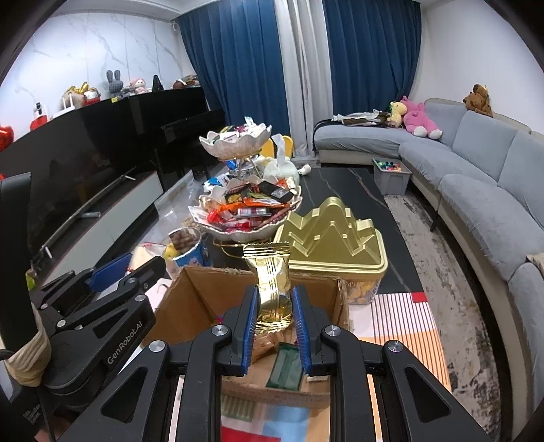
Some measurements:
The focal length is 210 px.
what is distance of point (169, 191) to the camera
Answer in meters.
around 0.511m
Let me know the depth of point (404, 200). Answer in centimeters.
around 139.5cm
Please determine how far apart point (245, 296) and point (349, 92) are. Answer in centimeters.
around 262.3cm
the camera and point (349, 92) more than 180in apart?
no
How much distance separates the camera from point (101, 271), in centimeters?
around 12.8cm
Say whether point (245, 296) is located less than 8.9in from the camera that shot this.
yes
